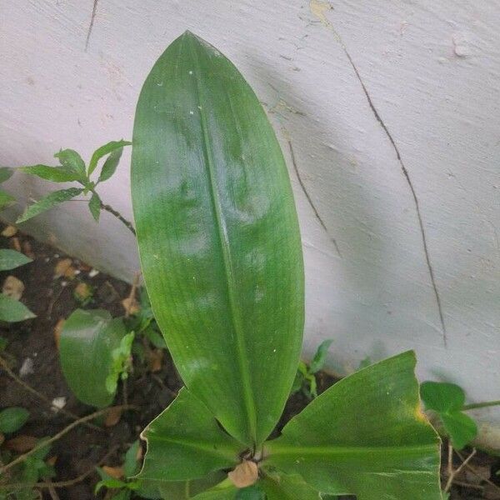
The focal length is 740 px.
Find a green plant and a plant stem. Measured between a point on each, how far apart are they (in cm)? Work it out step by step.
Green plant: at (77, 176), depth ~ 46.4 cm
Plant stem: at (118, 217), depth ~ 50.5 cm
Difference across the image ~ 3.0 cm
Depth difference = 50.5 - 46.4 = 4.1 cm
Total distance = sqrt(difference across the image**2 + depth difference**2) = sqrt(3.0**2 + 4.1**2) = 5.1 cm
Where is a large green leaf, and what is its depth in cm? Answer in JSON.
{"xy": [218, 235], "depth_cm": 42.1}
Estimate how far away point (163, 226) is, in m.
0.421
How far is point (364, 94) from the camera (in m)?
0.402
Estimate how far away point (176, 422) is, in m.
0.448
